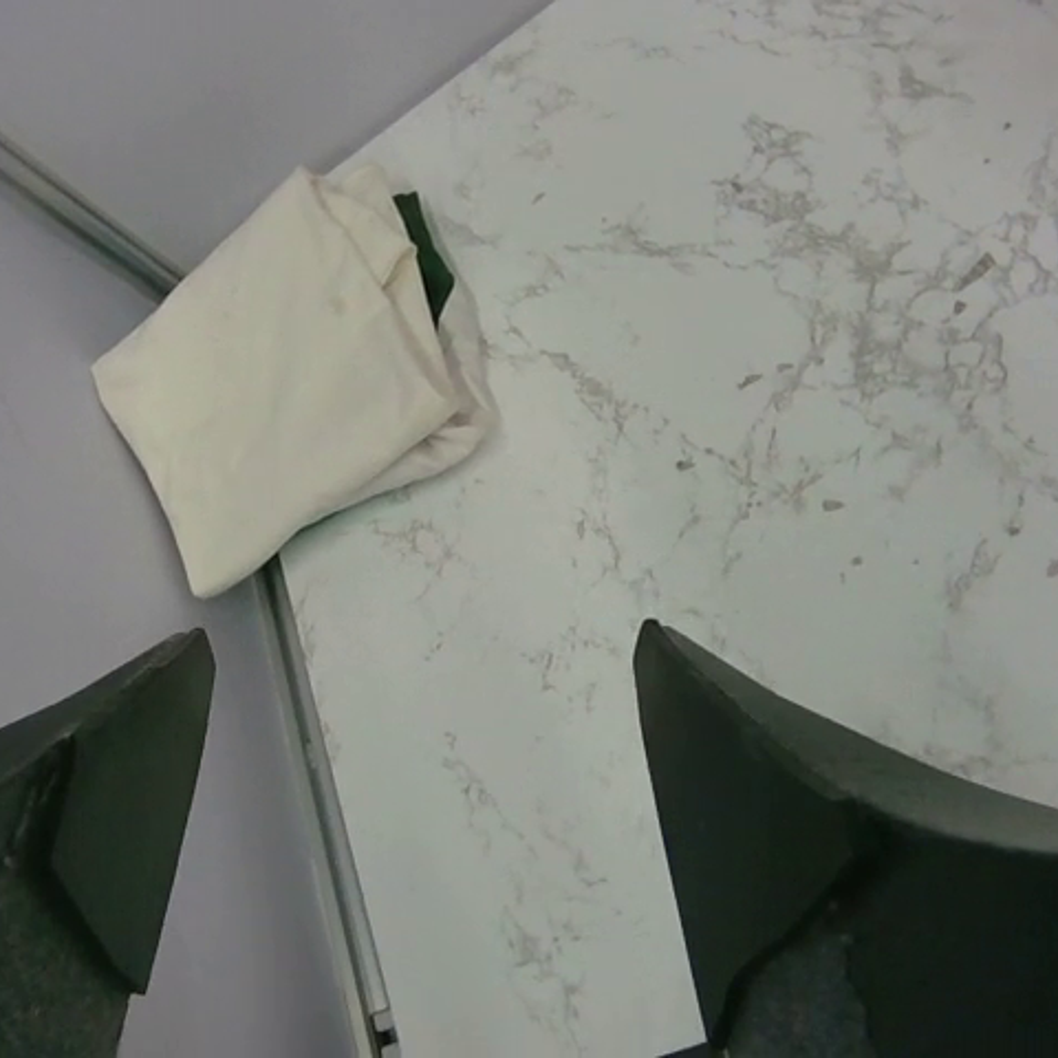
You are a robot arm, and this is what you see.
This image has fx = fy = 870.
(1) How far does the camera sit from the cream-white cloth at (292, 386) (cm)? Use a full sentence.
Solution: In this image, the depth of the cream-white cloth at (292, 386) is roughly 59.8 cm.
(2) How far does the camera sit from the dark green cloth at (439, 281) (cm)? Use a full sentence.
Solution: In this image, the depth of the dark green cloth at (439, 281) is roughly 61.5 cm.
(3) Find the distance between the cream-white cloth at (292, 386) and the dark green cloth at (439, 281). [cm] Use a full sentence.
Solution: Measured in 3D, the distance from the cream-white cloth at (292, 386) to the dark green cloth at (439, 281) is 13.0 cm.
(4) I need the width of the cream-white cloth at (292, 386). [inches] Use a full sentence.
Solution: Side to side, the width of the cream-white cloth at (292, 386) is about 9.8 in.
